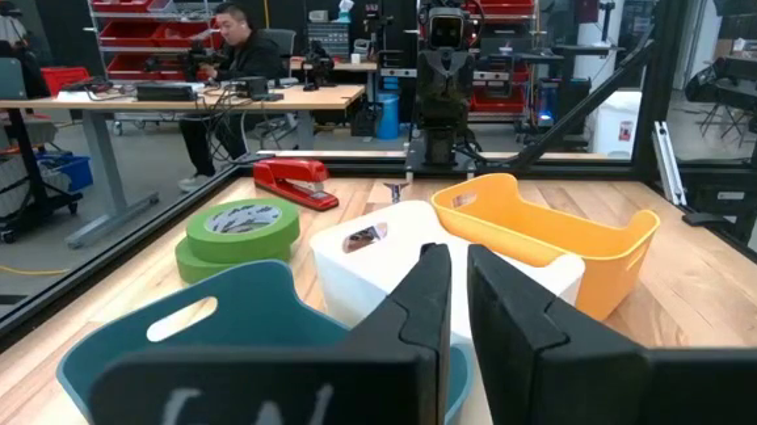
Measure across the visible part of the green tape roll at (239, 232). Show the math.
Actual span ≈ 11.0 cm
Opposite edges: (190, 240), (298, 222)
Apparent span = sqrt((298 - 190)^2 + (240 - 222)^2) = 109 px
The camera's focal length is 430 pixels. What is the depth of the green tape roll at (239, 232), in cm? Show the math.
Depth = focal length * actual span / apparent span = 430 * 11.0 / 109 = 43.4 cm
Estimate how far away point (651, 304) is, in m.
0.409
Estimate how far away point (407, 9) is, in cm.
445.0
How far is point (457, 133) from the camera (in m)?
0.757
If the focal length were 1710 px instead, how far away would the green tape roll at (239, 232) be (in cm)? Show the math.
Depth = focal length * actual span / apparent span = 1710 * 11.0 / 109 = 172.6 cm
